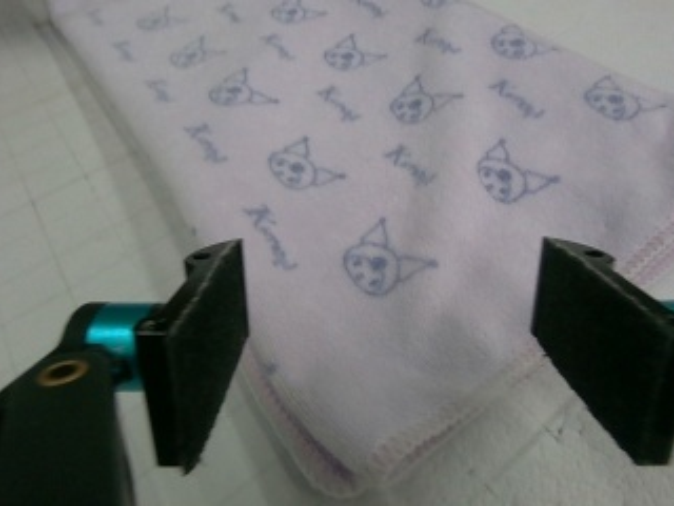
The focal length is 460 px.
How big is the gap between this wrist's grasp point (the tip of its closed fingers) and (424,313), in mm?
23

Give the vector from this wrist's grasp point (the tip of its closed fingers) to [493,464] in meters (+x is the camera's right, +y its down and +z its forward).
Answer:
(0.032, 0.048, 0.009)

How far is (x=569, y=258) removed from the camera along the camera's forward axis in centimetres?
8.8

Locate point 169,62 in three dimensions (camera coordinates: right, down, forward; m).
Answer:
(-0.088, -0.100, 0.239)

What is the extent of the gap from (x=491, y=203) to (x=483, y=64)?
0.281 ft

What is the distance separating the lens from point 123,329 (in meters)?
0.073

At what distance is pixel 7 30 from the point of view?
0.307 m

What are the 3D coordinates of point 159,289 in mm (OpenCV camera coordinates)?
(-64, 13, 164)

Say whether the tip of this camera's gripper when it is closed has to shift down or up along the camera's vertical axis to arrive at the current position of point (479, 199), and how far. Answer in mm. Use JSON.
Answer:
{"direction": "up", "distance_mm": 27}

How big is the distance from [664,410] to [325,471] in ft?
0.209

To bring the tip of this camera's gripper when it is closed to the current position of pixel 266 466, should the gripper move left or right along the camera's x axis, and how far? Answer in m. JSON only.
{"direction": "left", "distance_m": 0.030}

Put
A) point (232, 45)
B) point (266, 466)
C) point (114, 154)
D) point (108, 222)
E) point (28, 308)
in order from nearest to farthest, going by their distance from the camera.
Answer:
1. point (266, 466)
2. point (28, 308)
3. point (108, 222)
4. point (114, 154)
5. point (232, 45)

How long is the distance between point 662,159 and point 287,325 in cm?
14.2

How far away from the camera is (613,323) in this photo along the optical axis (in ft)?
0.248

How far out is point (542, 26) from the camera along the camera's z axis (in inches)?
9.91

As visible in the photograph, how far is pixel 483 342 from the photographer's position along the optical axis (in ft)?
0.422

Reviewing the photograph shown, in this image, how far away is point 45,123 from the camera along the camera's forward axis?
0.769 ft

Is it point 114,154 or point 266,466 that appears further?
point 114,154

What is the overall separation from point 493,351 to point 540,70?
0.452 feet

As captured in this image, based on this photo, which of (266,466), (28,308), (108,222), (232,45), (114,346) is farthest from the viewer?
(232,45)

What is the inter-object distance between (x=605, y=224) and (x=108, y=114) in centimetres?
23.0

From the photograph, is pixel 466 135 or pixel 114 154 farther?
pixel 114 154

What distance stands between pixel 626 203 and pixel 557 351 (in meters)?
0.090

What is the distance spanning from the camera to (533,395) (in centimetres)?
13.2

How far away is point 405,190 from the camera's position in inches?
6.47

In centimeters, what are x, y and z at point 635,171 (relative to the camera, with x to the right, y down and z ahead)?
(10.5, -2.9, 16.0)

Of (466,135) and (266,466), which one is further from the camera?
(466,135)
